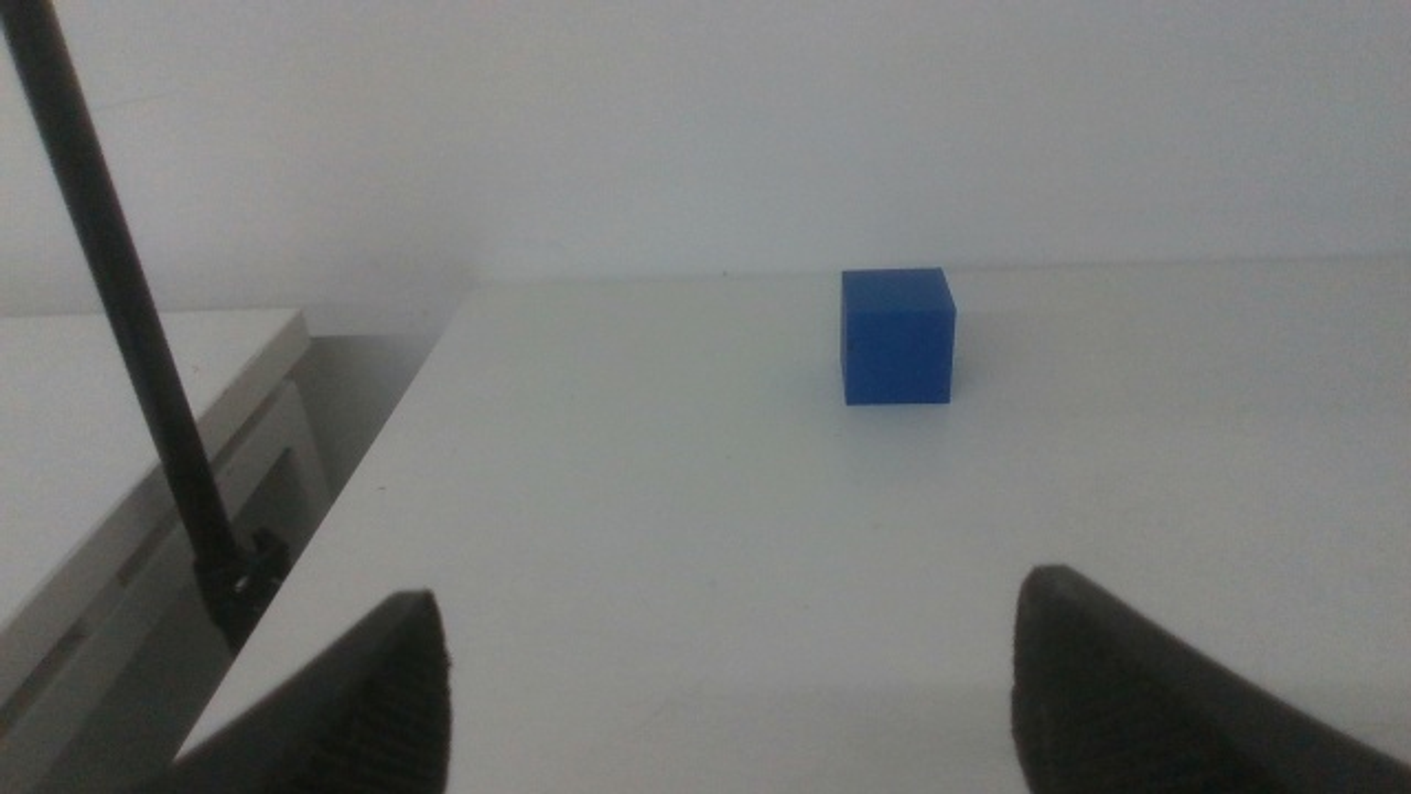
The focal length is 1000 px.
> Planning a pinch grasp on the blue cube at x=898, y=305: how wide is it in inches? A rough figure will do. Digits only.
2
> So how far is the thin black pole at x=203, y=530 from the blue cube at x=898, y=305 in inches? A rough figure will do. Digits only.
13
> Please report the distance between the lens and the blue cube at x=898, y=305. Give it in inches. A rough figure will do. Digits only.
18
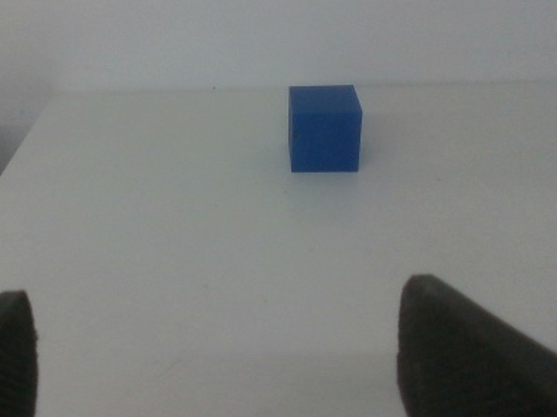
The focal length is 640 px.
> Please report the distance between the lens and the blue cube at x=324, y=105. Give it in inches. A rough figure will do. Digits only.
18
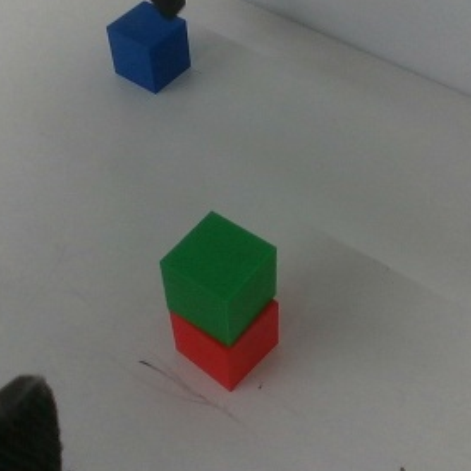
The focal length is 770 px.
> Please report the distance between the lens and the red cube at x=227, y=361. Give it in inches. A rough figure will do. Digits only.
19
